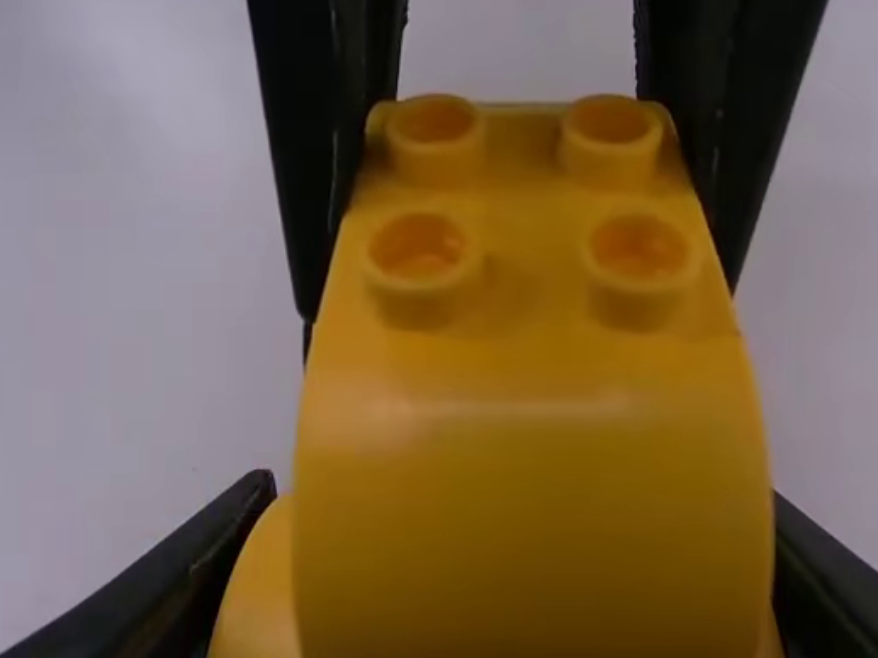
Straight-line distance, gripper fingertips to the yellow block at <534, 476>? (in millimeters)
54

